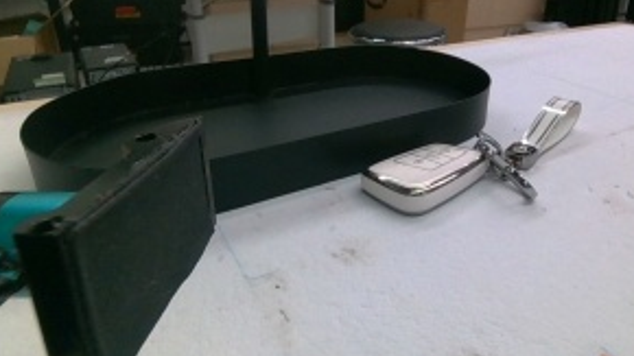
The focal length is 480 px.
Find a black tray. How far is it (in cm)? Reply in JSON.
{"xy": [359, 103], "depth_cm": 37.7}
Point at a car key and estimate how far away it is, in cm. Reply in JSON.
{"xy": [552, 125], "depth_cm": 31.1}
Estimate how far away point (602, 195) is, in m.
0.26
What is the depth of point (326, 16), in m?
2.09
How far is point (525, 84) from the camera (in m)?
0.43
